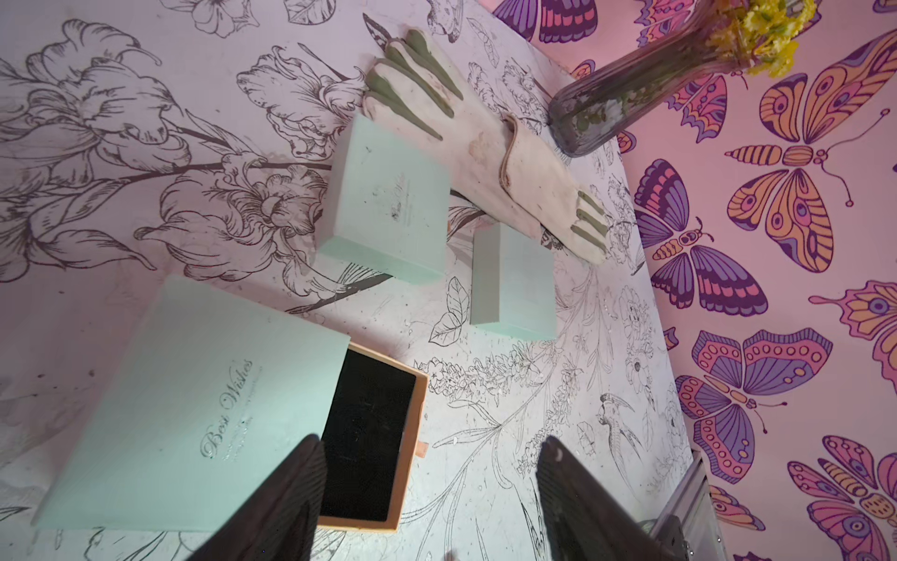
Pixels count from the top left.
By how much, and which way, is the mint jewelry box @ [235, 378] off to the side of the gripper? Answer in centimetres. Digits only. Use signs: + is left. 9.3
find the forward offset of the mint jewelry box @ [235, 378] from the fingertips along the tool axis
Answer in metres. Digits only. 0.050
